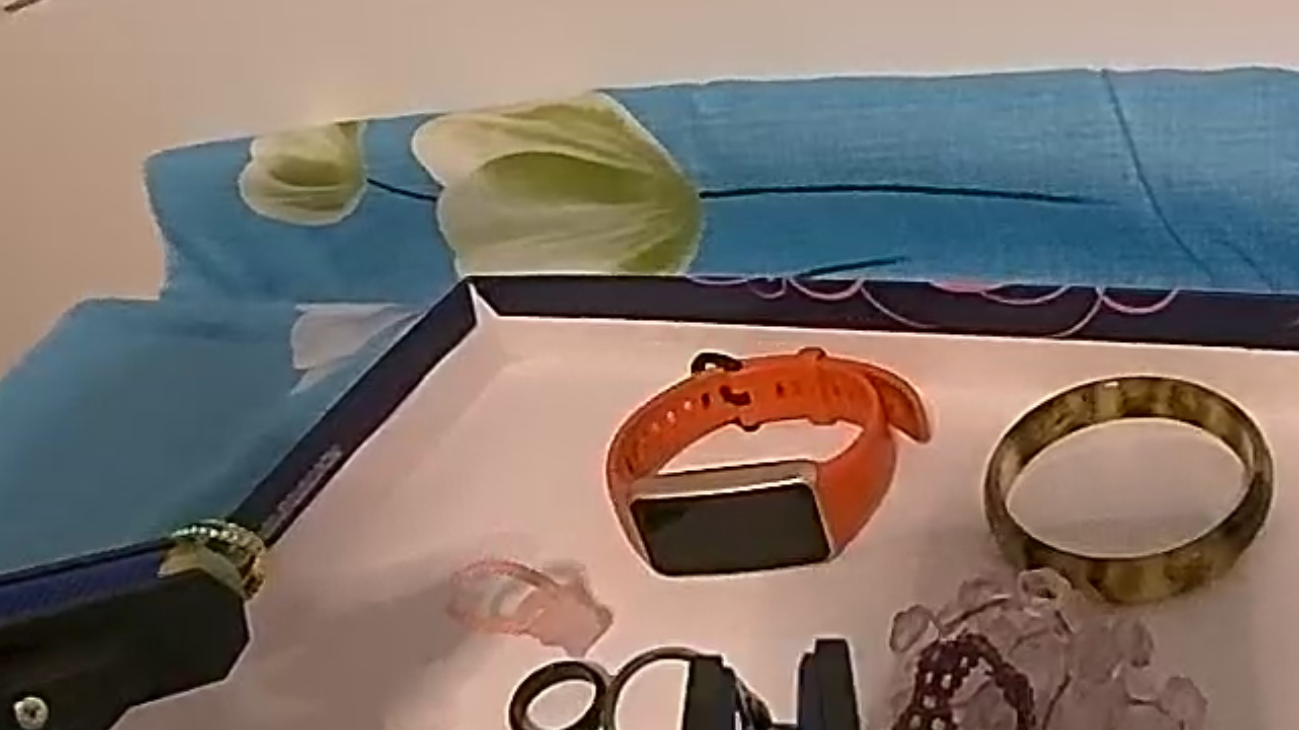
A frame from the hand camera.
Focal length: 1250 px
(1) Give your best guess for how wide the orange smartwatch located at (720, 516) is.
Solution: The orange smartwatch located at (720, 516): about 7.0 cm.
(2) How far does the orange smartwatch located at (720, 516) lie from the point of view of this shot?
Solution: Its depth is about 26.3 cm.
